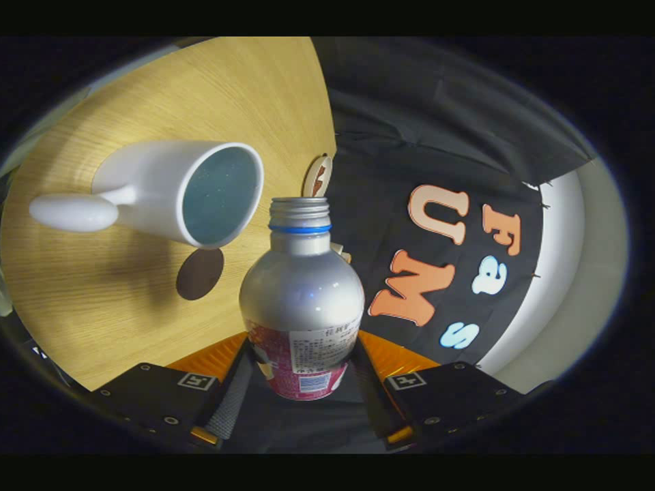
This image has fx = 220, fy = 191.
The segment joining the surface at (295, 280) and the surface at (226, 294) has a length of 36.3 centimeters.
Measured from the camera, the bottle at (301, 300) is 9.3 centimeters away.
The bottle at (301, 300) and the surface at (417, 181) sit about 105.4 centimeters from each other.
